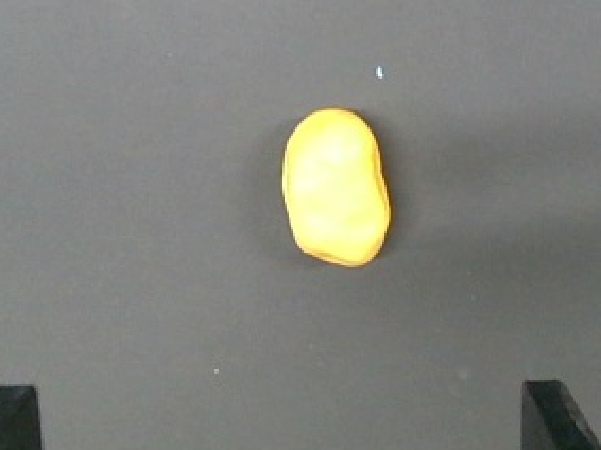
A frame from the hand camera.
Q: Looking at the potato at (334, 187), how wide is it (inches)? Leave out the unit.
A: 2.4
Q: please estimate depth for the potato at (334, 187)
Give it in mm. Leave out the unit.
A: 460
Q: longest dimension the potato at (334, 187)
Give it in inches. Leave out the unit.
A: 3.5
